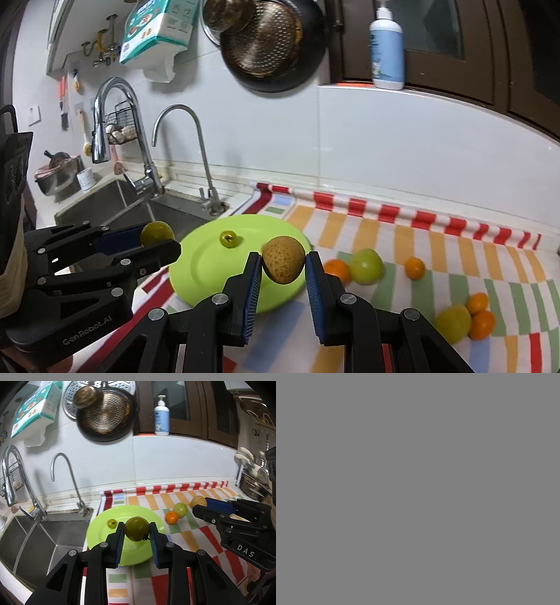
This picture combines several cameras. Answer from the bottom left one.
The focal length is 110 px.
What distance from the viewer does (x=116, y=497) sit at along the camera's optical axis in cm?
45.7

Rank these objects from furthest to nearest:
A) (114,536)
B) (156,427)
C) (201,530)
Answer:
(156,427), (201,530), (114,536)

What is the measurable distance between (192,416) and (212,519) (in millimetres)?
536

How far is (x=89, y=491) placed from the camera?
44.2 centimetres

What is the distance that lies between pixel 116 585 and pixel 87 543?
12.8cm

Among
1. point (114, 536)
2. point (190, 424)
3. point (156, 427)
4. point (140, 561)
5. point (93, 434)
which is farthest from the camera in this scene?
point (190, 424)

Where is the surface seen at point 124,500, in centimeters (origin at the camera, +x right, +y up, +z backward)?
(-5.2, -0.9, -43.8)

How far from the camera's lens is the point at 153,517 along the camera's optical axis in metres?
0.323

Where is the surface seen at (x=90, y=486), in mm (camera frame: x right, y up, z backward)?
(-209, 51, -440)

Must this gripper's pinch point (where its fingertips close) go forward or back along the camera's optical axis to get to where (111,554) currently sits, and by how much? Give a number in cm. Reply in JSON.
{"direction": "back", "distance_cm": 6.1}

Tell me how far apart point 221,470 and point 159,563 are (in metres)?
0.659

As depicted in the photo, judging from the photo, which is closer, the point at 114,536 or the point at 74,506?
the point at 114,536

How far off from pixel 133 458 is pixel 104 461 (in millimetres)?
117

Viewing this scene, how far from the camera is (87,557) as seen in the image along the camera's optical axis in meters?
0.063

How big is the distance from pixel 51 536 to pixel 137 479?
0.437m

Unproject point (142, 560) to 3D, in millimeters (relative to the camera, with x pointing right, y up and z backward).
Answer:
(12, -135, -203)

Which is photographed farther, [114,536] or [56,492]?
[56,492]

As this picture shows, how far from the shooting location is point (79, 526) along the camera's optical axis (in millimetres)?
351

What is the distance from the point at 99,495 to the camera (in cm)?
45.0

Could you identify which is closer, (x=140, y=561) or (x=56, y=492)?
(x=140, y=561)

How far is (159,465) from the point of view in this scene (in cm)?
42.3

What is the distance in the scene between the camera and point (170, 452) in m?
0.395

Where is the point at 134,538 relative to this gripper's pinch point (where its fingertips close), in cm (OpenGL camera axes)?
(-0.2, -0.9, 2.1)

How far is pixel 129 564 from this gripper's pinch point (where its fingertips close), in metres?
0.125

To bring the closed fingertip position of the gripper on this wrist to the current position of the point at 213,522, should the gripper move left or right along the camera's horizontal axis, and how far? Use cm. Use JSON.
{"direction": "right", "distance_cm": 9.2}

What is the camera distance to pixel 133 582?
6.81 inches

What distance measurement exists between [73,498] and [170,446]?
0.489m
